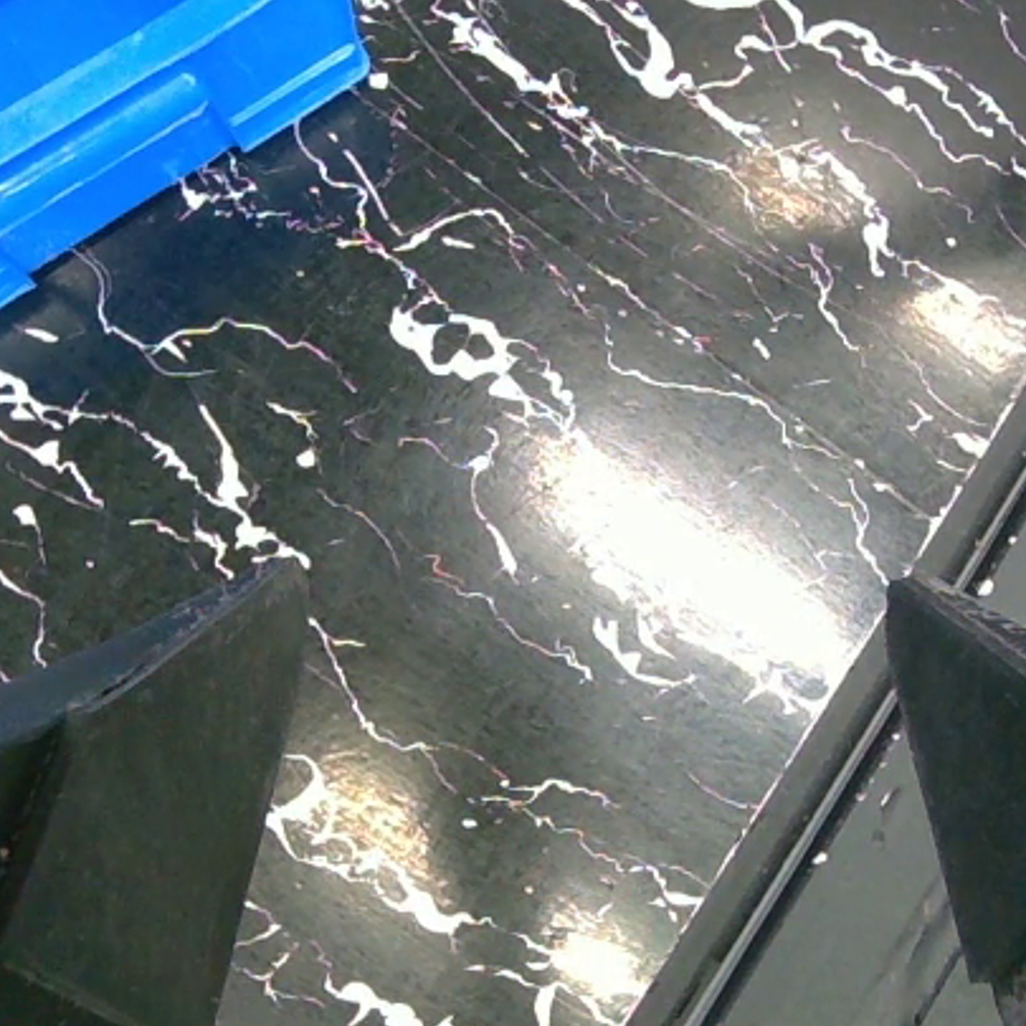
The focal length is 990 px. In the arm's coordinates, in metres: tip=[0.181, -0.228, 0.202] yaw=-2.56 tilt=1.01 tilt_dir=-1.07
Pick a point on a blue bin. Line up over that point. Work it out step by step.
Blue bin: at (44, 31)
Going straight down, the gripper lands at: (526, 597)
Offset right in the image ≈ -0.169 m
Offset up in the image ≈ 0.187 m
Image right, in the arm's axes = (cos(yaw), sin(yaw)) = (cos(-2.56), sin(-2.56)) = (-0.836, -0.549)
Image up, in the arm's axes = (-sin(yaw), cos(yaw)) = (0.549, -0.836)
Move = offset right × image right + offset up × image up = -0.169 × (-0.836, -0.549) + 0.187 × (0.549, -0.836) = (0.244, -0.064) m
Target = tip + move = (0.181, -0.228) + (0.244, -0.064) = (0.425, -0.292) m
Length of the move = √(0.244² + (-0.064)²) = 0.252 m
Lined up before moving (within 0.02 m)? 0.252 ≥ 0.02, so no
